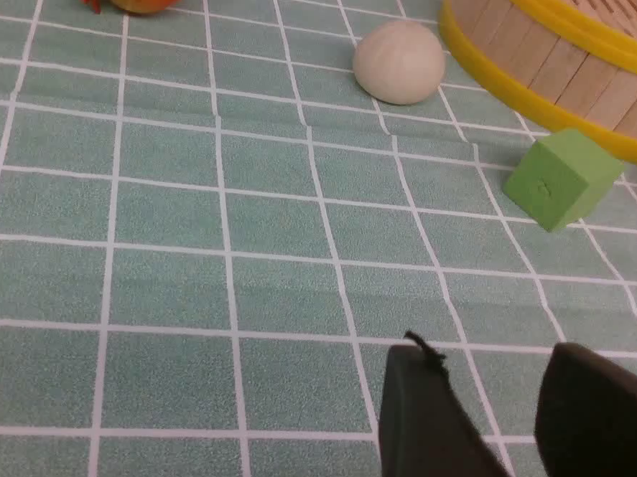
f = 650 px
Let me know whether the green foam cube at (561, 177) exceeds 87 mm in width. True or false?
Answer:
False
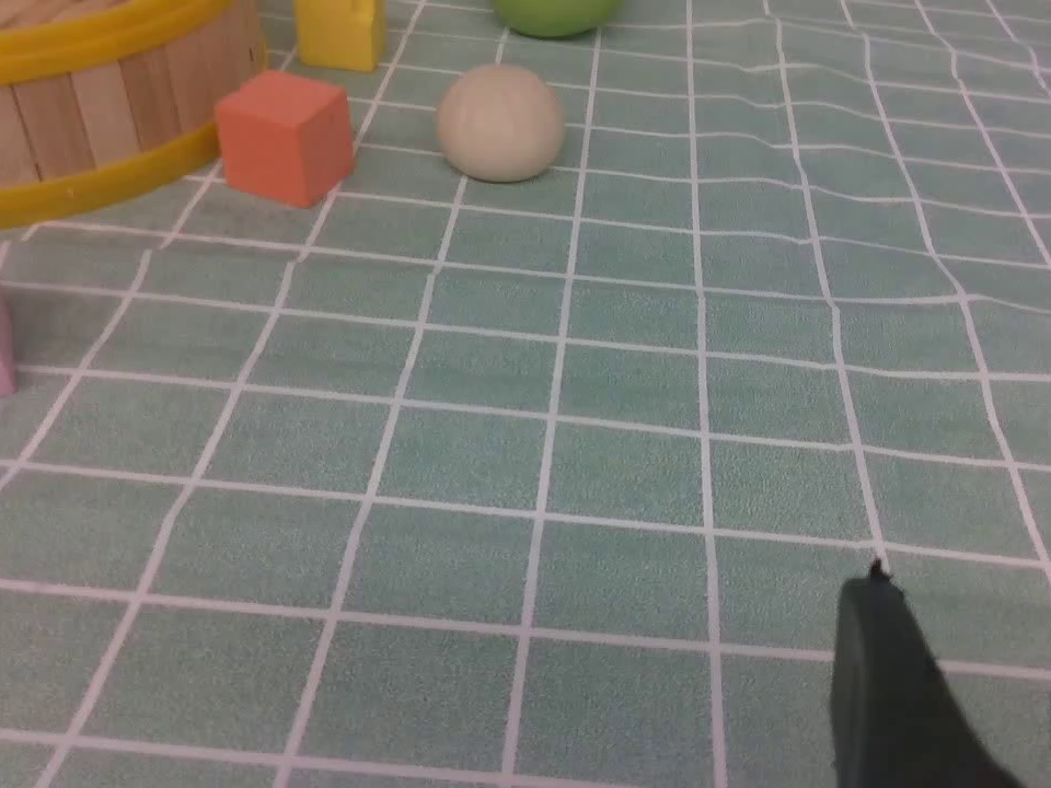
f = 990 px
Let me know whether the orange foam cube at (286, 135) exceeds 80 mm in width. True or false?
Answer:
False
